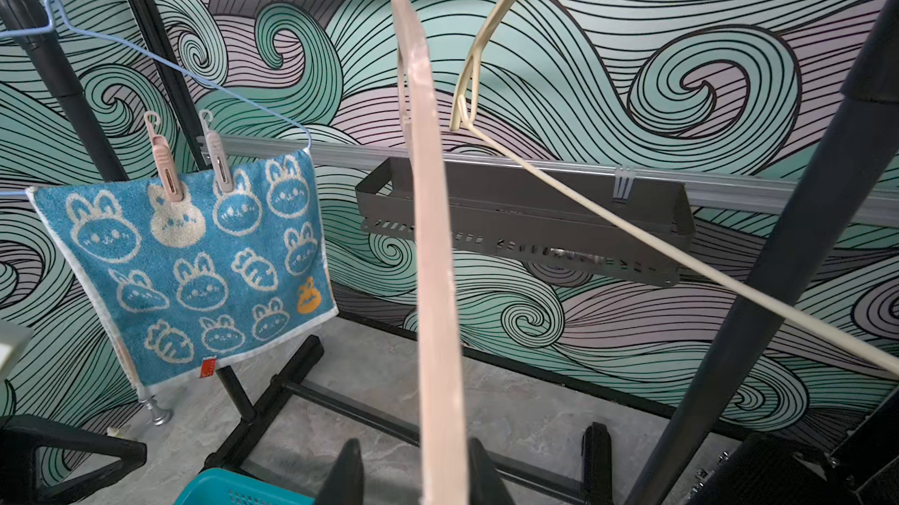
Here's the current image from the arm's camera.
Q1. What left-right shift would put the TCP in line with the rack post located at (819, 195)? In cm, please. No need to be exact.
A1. right: 18 centimetres

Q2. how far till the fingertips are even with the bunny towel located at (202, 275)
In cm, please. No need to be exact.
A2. 28 centimetres

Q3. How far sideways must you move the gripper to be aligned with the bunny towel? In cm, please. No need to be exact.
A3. left: 23 centimetres

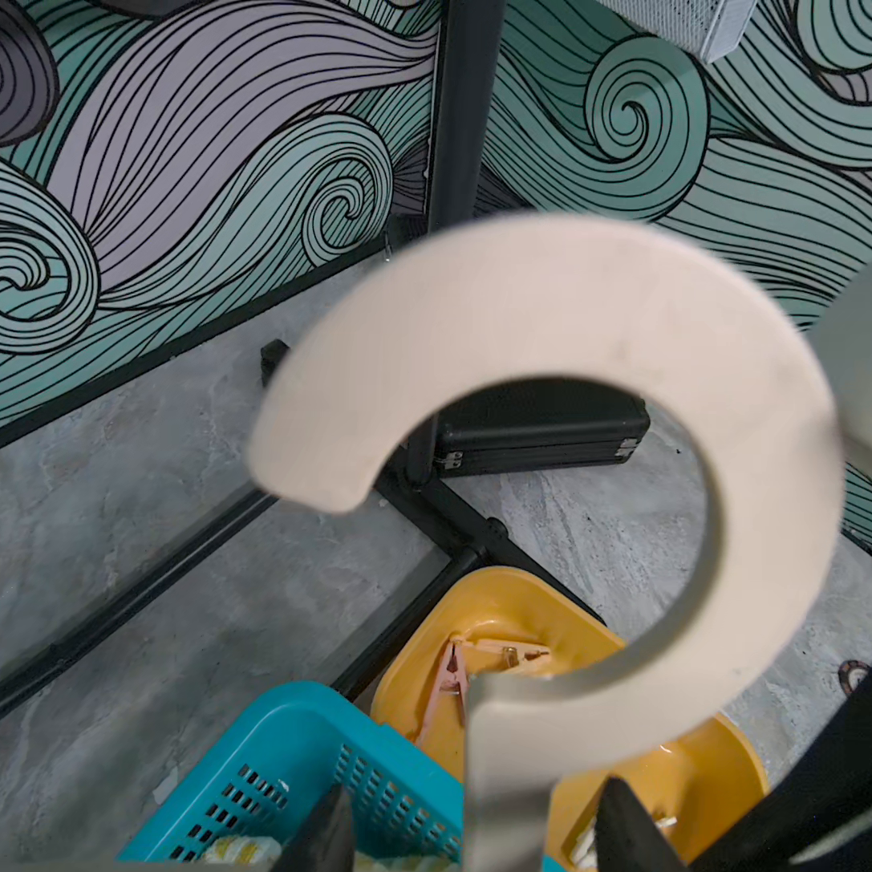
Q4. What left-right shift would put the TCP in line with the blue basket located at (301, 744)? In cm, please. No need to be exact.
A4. left: 10 centimetres

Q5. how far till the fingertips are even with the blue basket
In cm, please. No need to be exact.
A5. 15 centimetres

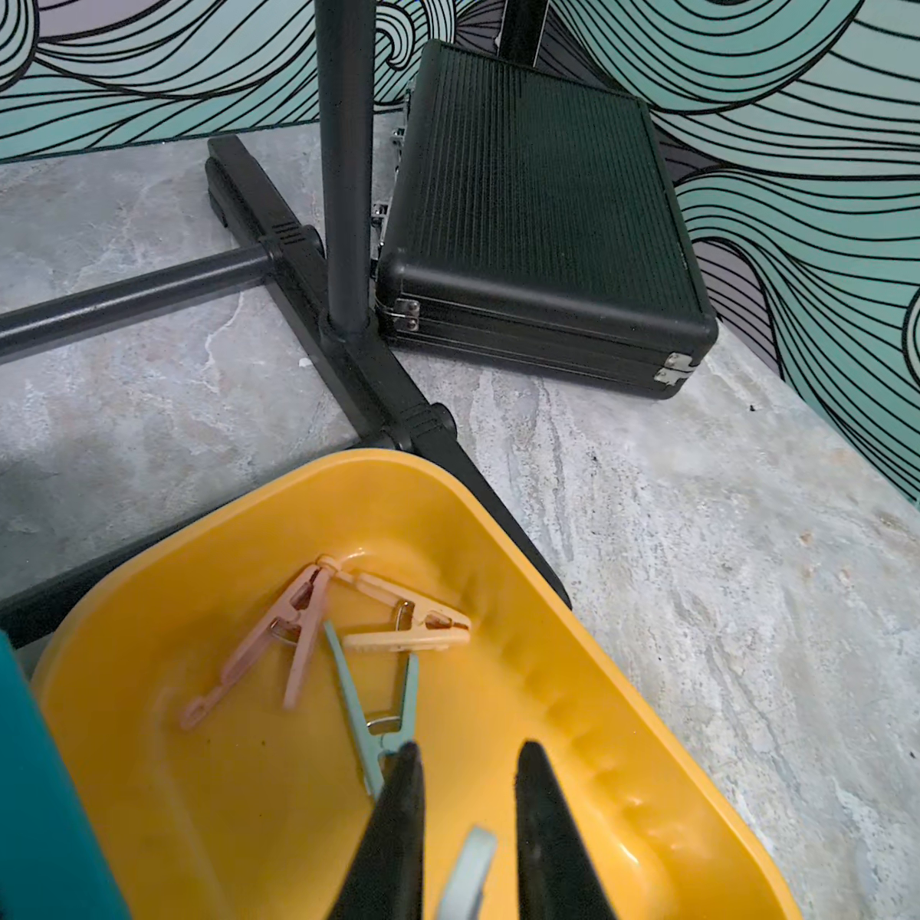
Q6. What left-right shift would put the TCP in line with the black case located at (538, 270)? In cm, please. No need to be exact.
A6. right: 4 centimetres

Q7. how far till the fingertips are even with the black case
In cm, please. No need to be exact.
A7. 26 centimetres

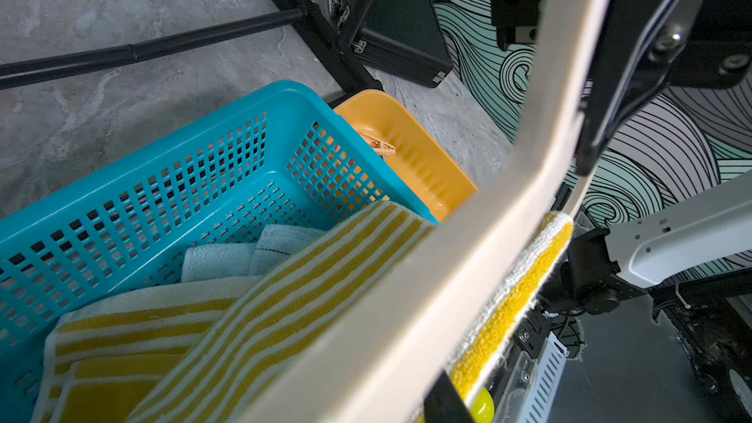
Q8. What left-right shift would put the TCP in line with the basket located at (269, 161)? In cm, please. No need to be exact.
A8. left: 12 centimetres

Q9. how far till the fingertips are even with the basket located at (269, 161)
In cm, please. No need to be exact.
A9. 29 centimetres

